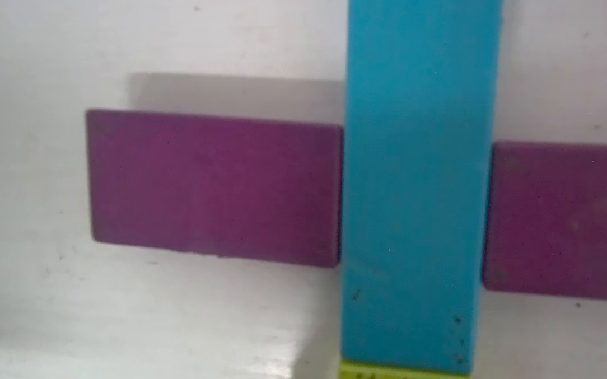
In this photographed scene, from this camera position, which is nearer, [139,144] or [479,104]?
[479,104]

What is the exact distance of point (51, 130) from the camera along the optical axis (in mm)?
106

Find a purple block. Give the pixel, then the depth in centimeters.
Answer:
(214, 187), 8.0 centimeters

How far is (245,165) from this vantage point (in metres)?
0.08

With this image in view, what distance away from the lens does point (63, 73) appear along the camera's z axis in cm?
10.3

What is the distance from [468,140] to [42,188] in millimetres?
105

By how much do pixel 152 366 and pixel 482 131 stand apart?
0.10m

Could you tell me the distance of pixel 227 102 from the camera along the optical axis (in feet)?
0.30

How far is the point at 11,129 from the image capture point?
4.30 inches

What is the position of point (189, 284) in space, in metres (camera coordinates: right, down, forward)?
(-0.028, 0.023, 0.102)

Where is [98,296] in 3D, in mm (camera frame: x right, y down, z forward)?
(-53, 27, 109)

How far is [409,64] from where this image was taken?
6.6cm

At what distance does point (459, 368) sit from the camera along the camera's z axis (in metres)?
0.07

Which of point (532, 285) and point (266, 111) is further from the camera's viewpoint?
point (266, 111)

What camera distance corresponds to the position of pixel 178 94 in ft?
0.31

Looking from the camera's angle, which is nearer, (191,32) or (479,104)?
(479,104)

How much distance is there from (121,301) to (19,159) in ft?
0.14

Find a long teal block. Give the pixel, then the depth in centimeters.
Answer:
(421, 114), 6.6 centimeters

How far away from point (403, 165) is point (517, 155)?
0.02 meters
